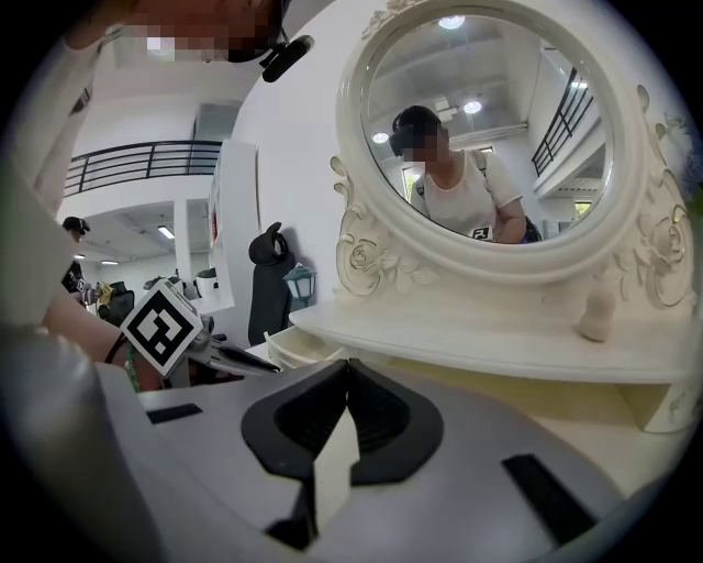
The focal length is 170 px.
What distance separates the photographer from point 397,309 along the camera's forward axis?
0.960 ft

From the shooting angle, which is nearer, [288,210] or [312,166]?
[312,166]

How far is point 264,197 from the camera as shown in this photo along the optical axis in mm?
921

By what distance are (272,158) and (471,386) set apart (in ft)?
3.94

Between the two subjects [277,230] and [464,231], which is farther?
[277,230]

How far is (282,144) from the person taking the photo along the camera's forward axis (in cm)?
67.7

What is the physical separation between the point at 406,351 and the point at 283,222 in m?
0.79

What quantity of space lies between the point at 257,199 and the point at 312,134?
0.71m

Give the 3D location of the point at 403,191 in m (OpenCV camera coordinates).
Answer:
(0.086, -0.146, 0.254)

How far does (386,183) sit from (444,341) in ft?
0.85

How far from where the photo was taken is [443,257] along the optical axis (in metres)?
0.22

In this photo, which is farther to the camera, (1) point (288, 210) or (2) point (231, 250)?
(2) point (231, 250)

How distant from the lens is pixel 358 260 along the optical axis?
30.9 centimetres

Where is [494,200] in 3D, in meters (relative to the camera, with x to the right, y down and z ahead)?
(0.206, -0.113, 0.183)

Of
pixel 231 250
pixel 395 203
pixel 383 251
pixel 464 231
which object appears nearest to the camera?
pixel 464 231

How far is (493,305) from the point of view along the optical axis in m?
0.19

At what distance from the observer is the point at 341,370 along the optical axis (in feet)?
0.31

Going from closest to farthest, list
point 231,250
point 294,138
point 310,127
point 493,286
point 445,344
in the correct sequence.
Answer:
point 445,344
point 493,286
point 310,127
point 294,138
point 231,250

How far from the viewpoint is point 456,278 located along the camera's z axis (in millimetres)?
220

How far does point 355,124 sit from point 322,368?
41.4 centimetres

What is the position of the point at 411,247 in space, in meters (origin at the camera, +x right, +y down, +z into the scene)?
(0.093, -0.048, 0.250)

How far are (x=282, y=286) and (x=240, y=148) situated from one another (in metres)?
1.15

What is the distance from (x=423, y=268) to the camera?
0.25 m
